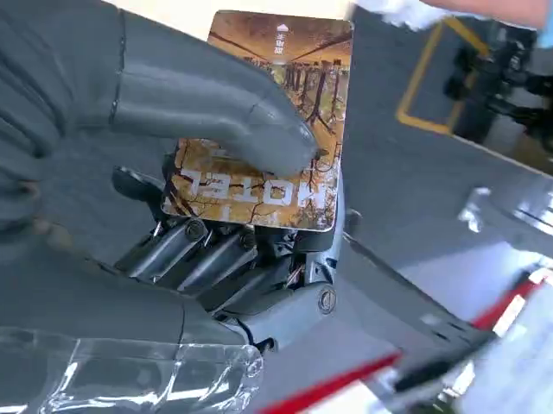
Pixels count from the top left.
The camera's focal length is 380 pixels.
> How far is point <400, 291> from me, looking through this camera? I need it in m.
1.23
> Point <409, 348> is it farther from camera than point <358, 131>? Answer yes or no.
No.
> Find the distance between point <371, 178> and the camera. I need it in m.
2.09
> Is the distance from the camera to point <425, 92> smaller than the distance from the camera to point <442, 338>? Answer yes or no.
No.
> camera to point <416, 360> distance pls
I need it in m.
1.07
